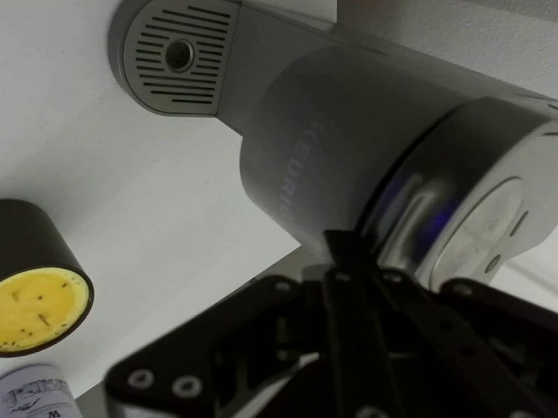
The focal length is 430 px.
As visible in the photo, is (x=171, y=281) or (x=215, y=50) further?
(x=171, y=281)

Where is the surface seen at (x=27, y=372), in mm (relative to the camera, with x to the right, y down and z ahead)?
(-275, 179, 460)

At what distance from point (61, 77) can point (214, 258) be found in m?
0.309

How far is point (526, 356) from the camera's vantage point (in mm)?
110

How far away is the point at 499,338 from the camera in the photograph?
0.375 feet

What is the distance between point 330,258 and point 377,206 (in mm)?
44

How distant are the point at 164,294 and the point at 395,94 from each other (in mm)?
440

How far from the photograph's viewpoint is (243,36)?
0.364 metres

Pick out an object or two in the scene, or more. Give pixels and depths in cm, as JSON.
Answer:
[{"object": "lid", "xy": [483, 146], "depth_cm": 17.7}]

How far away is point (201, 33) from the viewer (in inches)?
13.89

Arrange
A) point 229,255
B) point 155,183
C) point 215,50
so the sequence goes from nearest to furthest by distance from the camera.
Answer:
1. point 215,50
2. point 155,183
3. point 229,255

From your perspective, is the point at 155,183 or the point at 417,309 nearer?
the point at 417,309

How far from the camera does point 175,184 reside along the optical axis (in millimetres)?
468

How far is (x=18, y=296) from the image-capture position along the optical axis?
0.304 m

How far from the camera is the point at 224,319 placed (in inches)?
4.12

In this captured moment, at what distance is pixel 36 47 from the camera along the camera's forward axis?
31.6cm

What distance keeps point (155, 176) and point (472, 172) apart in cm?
34.3

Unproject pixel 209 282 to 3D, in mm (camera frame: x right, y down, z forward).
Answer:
(-99, 105, 604)
